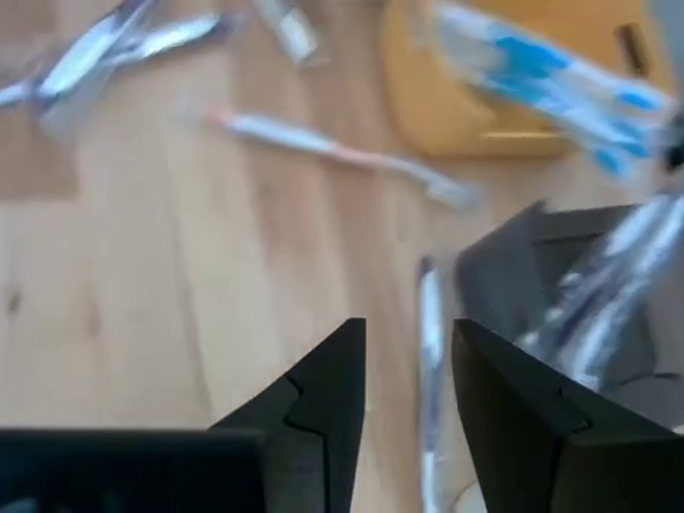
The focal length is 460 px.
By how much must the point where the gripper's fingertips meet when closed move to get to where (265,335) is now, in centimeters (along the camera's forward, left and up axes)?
(15.2, 5.9, -2.5)

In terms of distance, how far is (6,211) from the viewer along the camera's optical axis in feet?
0.764

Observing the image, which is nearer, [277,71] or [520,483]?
[520,483]

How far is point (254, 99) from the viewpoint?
0.965ft

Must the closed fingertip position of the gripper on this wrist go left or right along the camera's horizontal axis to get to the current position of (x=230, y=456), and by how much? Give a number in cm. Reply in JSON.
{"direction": "left", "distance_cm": 2.5}

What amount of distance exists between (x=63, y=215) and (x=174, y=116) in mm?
82

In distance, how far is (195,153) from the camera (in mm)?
272

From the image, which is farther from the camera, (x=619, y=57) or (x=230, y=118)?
(x=619, y=57)

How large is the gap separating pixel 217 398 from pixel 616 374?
29.0cm

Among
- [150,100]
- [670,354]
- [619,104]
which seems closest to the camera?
[150,100]

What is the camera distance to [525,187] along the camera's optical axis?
356mm

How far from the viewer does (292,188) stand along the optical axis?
0.288 metres

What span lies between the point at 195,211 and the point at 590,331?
24.7 cm

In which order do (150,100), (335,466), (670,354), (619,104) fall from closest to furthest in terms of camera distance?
(335,466)
(150,100)
(619,104)
(670,354)

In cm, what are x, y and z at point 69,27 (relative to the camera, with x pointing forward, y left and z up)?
(26.6, 15.2, 12.8)

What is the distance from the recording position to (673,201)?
294 mm

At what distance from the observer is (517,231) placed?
0.845ft

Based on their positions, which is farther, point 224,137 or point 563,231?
point 563,231

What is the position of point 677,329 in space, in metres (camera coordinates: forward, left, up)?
(0.334, -0.254, -0.056)

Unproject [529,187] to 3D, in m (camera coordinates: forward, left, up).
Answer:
(0.358, -0.148, 0.055)

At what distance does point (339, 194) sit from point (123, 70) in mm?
143

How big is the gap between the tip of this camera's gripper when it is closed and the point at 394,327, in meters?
0.183

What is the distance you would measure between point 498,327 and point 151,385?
0.640 ft

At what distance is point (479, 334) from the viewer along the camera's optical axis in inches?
3.67

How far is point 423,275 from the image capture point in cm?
30.5

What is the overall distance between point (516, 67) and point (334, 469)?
32.2cm

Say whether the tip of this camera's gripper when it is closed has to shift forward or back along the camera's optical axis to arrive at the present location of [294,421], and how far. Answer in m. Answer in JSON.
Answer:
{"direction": "back", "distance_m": 0.048}
